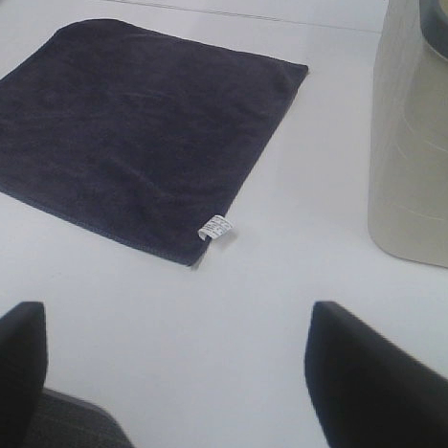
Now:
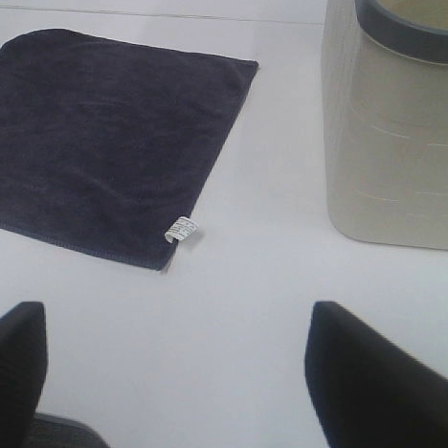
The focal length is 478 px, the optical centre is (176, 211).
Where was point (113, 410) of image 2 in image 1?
[133, 398]
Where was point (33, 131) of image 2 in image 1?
[79, 118]
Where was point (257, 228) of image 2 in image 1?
[292, 234]
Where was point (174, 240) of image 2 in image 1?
[207, 238]
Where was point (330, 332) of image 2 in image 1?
on the gripper
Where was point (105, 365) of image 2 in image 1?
[129, 353]
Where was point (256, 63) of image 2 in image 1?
[306, 67]
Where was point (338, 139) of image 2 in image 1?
[386, 151]
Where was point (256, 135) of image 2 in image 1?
[299, 140]
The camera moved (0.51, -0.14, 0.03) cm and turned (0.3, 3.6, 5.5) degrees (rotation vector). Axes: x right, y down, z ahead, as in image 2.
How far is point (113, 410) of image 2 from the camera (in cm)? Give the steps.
In image 1: (133, 398)
Lens distortion: small
Without the rotation = (133, 398) rotated by (-0.3, -3.6, -5.5) degrees = (121, 407)
Disparity in x = 121 − 113 = 8 px, too small to triangulate
Depth by eye ≈ 34.2 cm
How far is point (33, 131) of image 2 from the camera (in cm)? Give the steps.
In image 1: (79, 118)
Lens distortion: small
Without the rotation = (79, 118) rotated by (-0.3, -3.6, -5.5) degrees = (39, 130)
Disparity in x = 39 − 33 = 6 px, too small to triangulate
Depth by eye ≈ 54.0 cm
